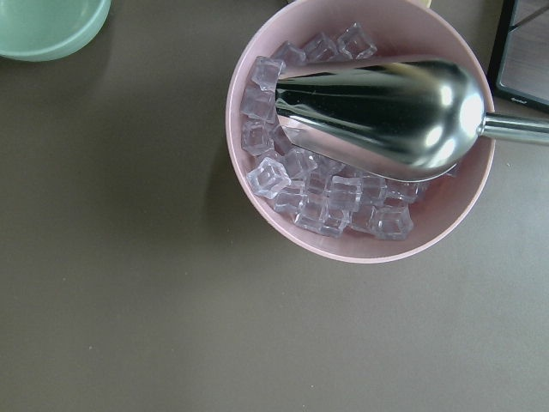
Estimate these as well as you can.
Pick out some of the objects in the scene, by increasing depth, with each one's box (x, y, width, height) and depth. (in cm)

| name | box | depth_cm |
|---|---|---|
| metal ice scoop | [276, 58, 273, 123] | 27.1 |
| clear plastic ice cube | [251, 56, 33, 36] | 29.5 |
| clear plastic ice cube | [246, 157, 46, 42] | 29.6 |
| clear plastic ice cube | [241, 86, 34, 37] | 30.5 |
| clear plastic ice cube | [241, 118, 33, 38] | 31.1 |
| clear plastic ice cube | [283, 147, 34, 32] | 31.2 |
| pink bowl | [226, 0, 269, 264] | 31.4 |
| clear plastic ice cube | [271, 41, 35, 25] | 31.5 |
| clear plastic ice cube | [371, 205, 42, 35] | 31.5 |
| clear plastic ice cube | [273, 180, 32, 35] | 32.0 |
| clear plastic ice cube | [305, 170, 26, 27] | 32.0 |
| clear plastic ice cube | [329, 176, 33, 35] | 32.1 |
| clear plastic ice cube | [386, 179, 39, 24] | 32.2 |
| clear plastic ice cube | [303, 33, 35, 30] | 32.2 |
| clear plastic ice cube | [361, 173, 27, 33] | 32.3 |
| clear plastic ice cube | [337, 22, 40, 37] | 32.4 |
| clear plastic ice cube | [349, 203, 27, 31] | 32.4 |
| green bowl | [0, 0, 111, 62] | 34.5 |
| black framed tablet | [487, 0, 62, 112] | 39.7 |

